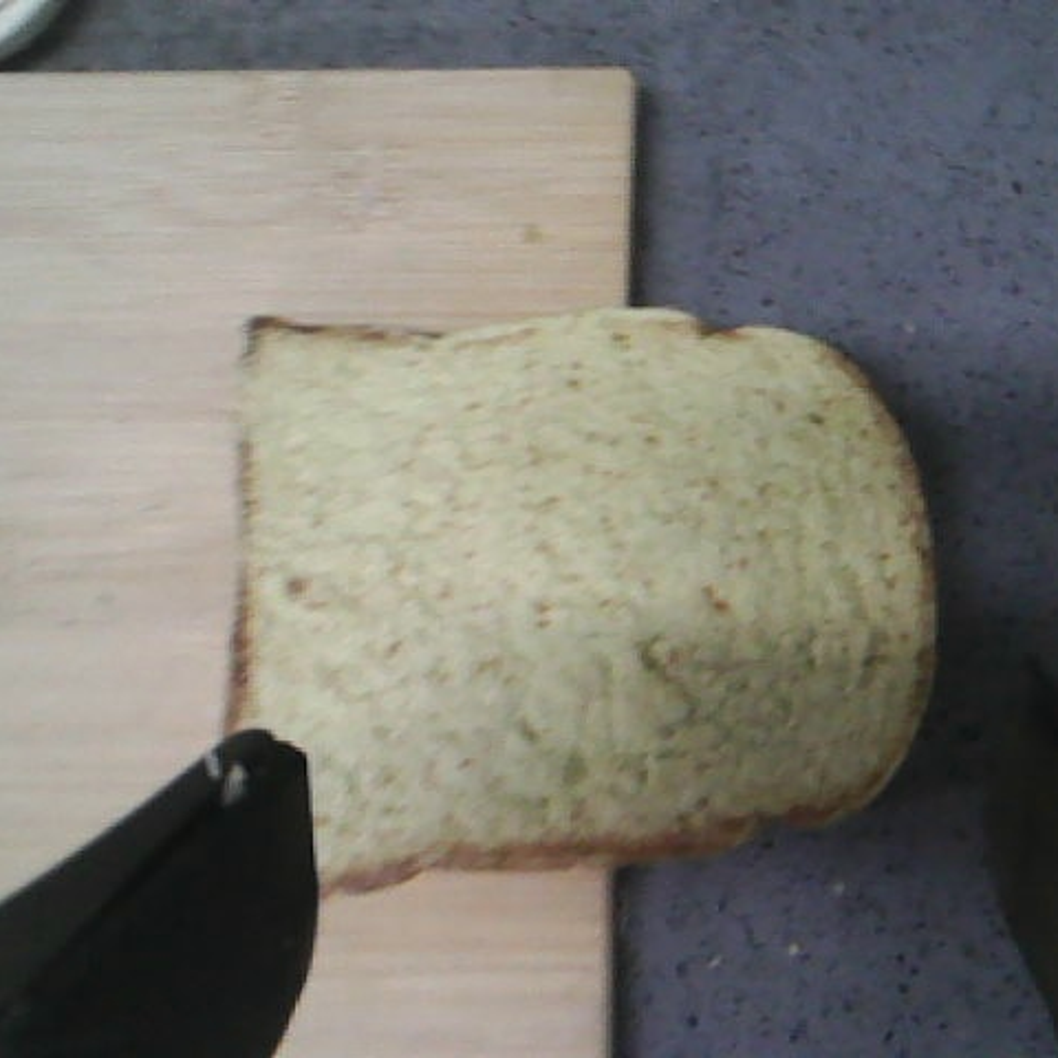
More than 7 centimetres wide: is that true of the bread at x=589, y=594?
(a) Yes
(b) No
a
